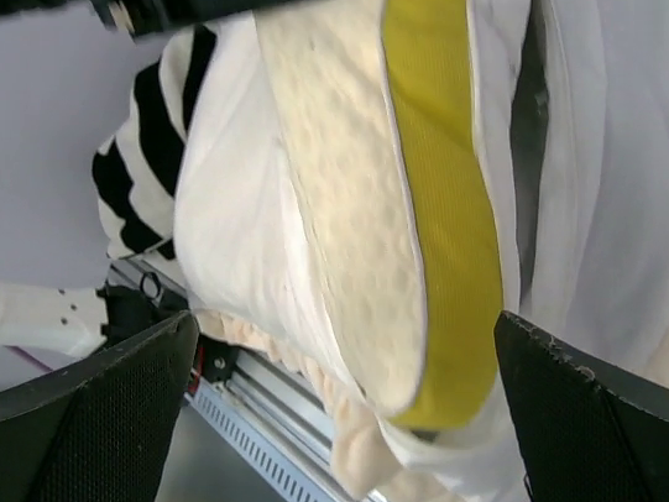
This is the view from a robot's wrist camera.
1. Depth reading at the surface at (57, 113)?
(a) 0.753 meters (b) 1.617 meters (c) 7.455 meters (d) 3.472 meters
a
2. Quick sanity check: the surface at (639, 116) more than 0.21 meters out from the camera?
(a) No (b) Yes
b
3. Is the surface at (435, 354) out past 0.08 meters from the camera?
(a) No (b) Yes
b
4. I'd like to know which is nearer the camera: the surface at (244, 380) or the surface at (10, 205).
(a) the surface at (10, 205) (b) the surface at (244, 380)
b
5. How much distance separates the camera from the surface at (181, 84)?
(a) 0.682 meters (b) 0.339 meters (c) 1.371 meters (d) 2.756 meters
a
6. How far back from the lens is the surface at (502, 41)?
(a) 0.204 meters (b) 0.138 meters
a
